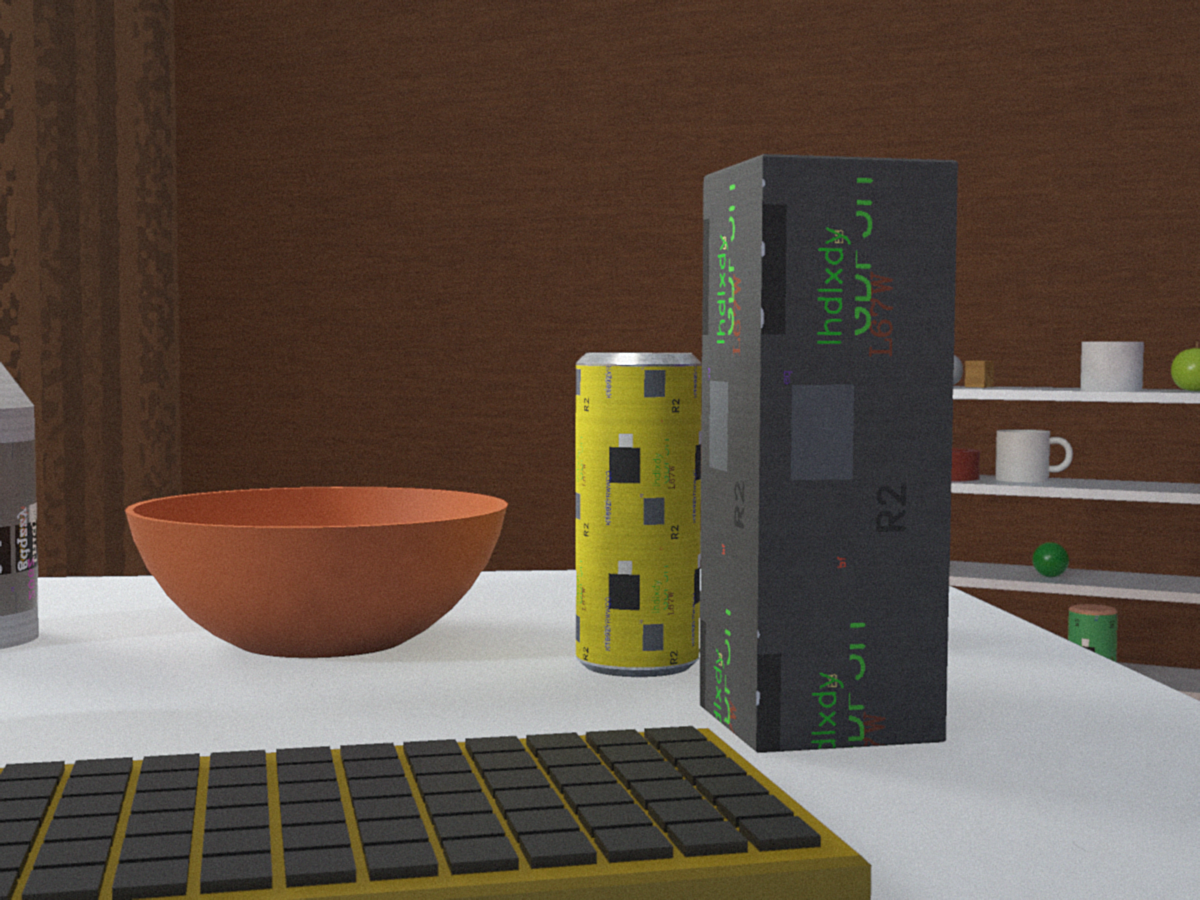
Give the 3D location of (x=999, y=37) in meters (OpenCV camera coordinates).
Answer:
(1.028, -1.062, 3.915)

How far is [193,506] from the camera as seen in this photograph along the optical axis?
29.21 inches

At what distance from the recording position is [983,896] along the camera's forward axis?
383 millimetres

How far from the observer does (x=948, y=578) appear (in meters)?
0.526

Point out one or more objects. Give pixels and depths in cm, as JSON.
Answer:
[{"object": "box", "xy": [827, 450], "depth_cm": 51.2}, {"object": "bowl", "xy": [319, 566], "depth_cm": 62.2}]

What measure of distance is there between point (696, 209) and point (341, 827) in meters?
4.013

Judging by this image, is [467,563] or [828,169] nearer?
[828,169]

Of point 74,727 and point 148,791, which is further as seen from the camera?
point 74,727

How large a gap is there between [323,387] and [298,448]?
0.224 m

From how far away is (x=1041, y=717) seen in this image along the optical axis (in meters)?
0.567

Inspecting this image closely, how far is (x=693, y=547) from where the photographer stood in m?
0.637

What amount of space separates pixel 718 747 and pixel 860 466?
0.362 feet

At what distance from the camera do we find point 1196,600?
7.572ft

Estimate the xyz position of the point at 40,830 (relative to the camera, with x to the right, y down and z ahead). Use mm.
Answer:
(-143, 97, 388)

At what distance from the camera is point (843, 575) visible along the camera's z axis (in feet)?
1.696

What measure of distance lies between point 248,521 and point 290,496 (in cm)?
2.6

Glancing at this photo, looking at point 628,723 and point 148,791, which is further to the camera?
point 628,723

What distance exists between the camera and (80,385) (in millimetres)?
4745
